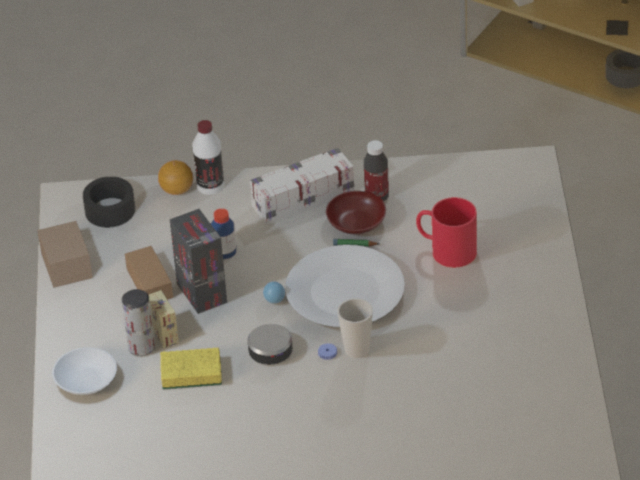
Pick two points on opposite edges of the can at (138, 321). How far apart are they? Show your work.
Real size ~ 4.9 cm
Endpoints: (125, 324), (151, 320)
Size in the image = sqrt((151 - 125)**2 + (324 - 320)**2) = 26 px
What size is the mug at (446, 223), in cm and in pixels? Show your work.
Real size ~ 13.4 cm
Endpoints: (446, 198), (446, 266)
Size in the image = 266 - 198 = 68 px
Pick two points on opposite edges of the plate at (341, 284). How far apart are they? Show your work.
Real size ~ 23.1 cm
Endpoints: (286, 294), (402, 275)
Size in the image = sqrt((402 - 286)**2 + (294 - 275)**2) = 118 px
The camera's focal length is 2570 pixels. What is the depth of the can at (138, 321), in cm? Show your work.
Distance from the camera = focal length * real size / size in the image = 2570 * 4.9 / 26 = 484.3 cm
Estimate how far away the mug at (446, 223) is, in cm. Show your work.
Distance from the camera = focal length * real size / size in the image = 2570 * 13.4 / 68 = 506.4 cm
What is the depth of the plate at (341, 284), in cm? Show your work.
Distance from the camera = focal length * real size / size in the image = 2570 * 23.1 / 118 = 503.1 cm
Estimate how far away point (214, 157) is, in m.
5.179
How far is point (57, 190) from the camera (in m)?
5.271
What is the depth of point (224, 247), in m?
5.071
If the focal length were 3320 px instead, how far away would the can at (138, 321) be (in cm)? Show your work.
Distance from the camera = focal length * real size / size in the image = 3320 * 4.9 / 26 = 625.7 cm
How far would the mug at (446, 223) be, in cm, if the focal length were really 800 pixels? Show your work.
Distance from the camera = focal length * real size / size in the image = 800 * 13.4 / 68 = 157.6 cm
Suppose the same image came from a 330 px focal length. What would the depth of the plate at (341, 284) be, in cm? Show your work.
Distance from the camera = focal length * real size / size in the image = 330 * 23.1 / 118 = 64.6 cm
